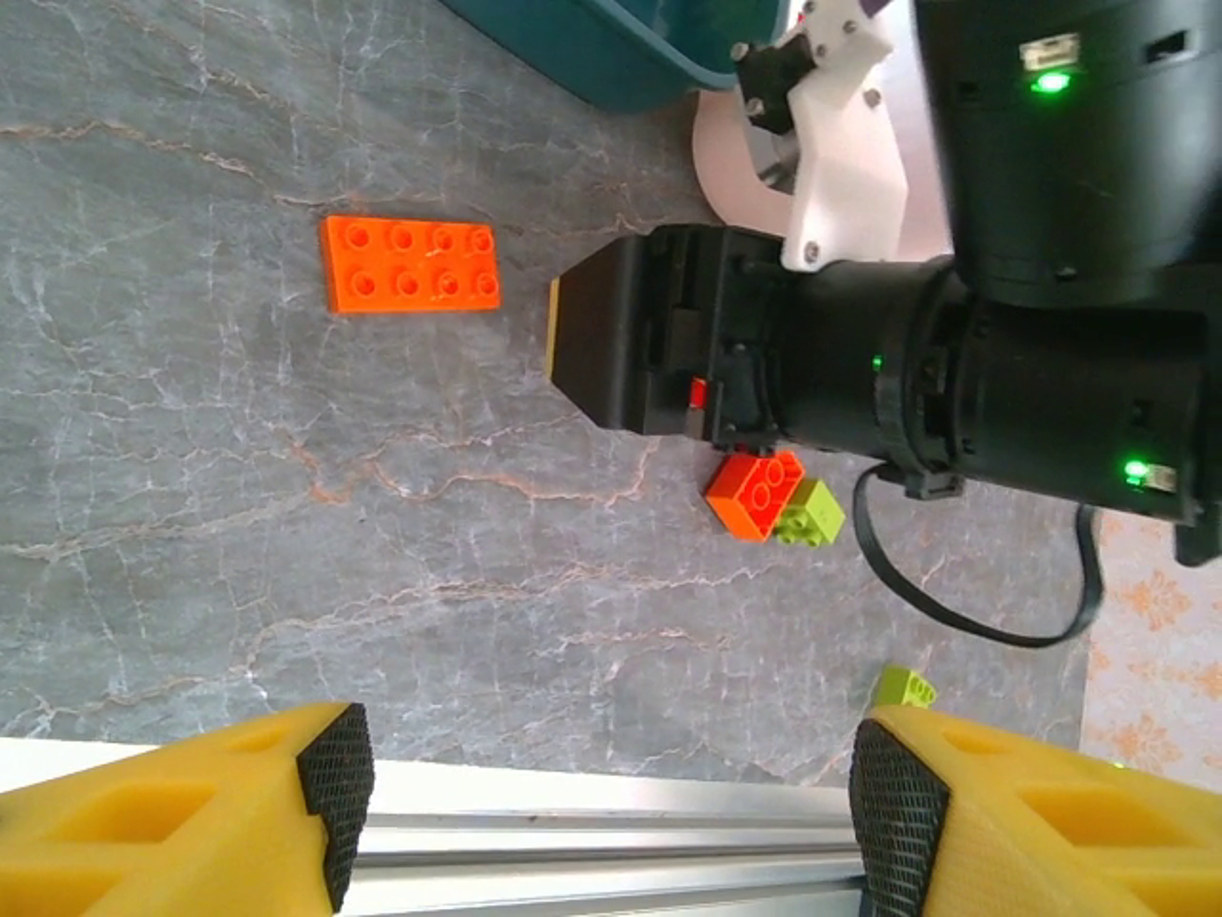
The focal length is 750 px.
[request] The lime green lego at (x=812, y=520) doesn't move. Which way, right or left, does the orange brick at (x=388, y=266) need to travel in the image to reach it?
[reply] Right
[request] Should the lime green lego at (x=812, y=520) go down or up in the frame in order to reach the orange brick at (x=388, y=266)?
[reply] Up
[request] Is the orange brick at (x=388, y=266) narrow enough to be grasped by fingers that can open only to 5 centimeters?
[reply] Yep
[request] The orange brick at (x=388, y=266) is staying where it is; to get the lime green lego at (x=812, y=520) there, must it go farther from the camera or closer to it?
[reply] Closer
